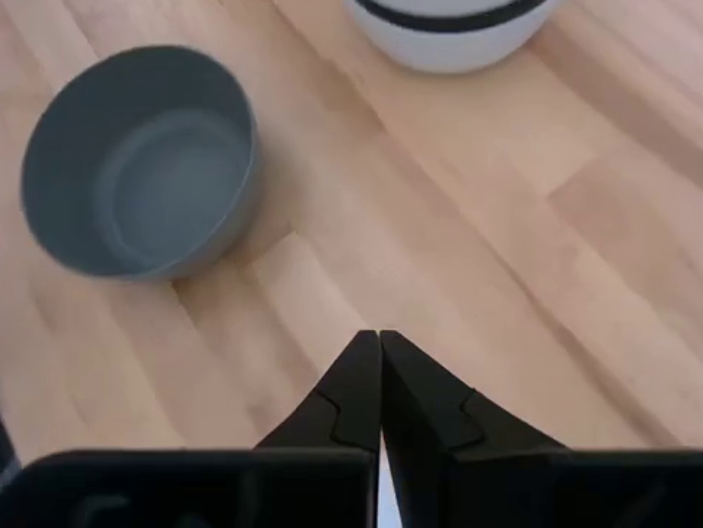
farther from viewpoint the spot at 547,145 vs the spot at 252,489 = spot at 547,145
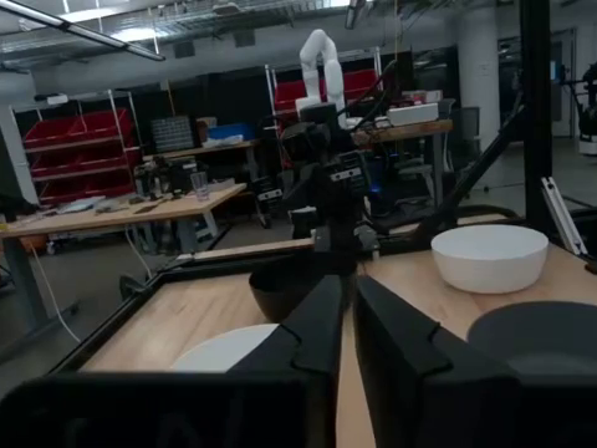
farther from viewpoint the spot at 537,71 vs the spot at 139,30 = spot at 139,30
